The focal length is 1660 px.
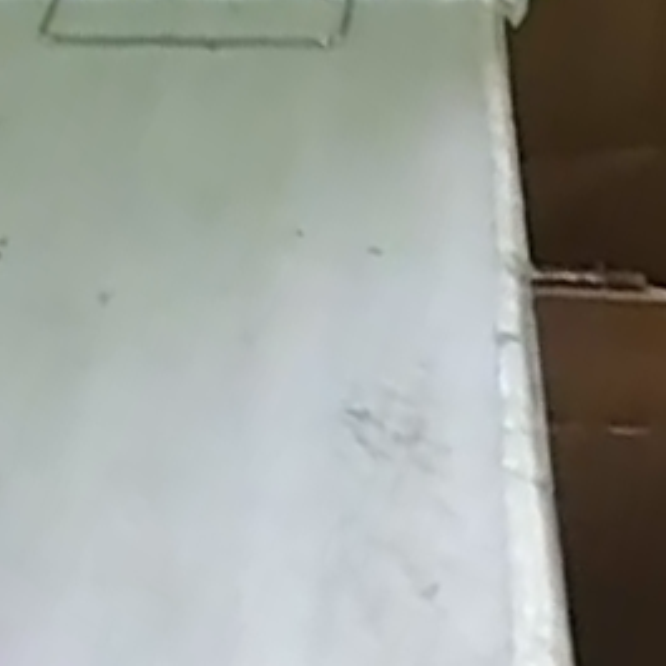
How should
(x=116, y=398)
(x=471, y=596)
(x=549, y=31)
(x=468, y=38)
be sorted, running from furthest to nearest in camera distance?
1. (x=549, y=31)
2. (x=468, y=38)
3. (x=116, y=398)
4. (x=471, y=596)

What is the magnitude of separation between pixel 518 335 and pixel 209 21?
0.27 meters

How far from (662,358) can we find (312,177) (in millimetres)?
265

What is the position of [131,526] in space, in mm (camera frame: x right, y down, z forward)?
(-66, 63, 542)

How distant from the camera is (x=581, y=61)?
1.16m

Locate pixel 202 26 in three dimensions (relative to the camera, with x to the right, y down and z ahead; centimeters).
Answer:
(-6.2, -14.6, 78.5)

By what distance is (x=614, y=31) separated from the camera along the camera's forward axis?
115.1 cm

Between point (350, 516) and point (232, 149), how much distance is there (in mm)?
211

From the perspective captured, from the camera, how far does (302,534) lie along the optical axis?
542mm

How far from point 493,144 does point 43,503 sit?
261mm

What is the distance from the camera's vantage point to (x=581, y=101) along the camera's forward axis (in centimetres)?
118.6

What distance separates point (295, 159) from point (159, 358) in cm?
12.6

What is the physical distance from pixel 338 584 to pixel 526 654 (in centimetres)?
6.4

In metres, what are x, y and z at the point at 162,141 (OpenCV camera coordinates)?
(-0.073, -0.081, 0.702)

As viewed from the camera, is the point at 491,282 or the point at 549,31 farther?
the point at 549,31

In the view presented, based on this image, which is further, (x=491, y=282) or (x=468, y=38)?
(x=468, y=38)

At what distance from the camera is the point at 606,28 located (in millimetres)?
1150

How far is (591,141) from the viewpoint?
1199 mm

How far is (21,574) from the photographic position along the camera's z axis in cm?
53.2

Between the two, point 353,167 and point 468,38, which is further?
point 468,38

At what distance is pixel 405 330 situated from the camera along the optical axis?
23.96 inches

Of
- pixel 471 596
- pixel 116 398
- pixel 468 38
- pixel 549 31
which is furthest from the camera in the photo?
pixel 549 31

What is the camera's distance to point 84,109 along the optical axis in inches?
29.08
